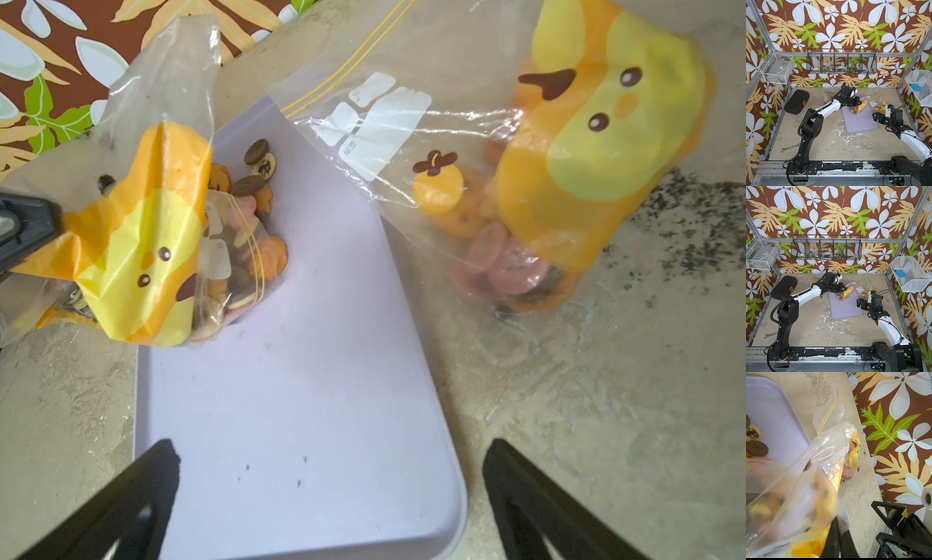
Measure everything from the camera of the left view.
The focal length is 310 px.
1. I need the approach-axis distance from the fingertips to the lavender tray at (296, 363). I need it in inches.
4.9
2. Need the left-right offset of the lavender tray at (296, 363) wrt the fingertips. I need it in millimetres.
27 to the left
